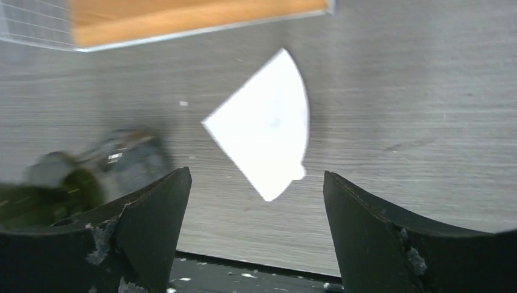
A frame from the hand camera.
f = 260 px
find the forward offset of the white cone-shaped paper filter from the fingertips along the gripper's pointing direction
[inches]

4 inches

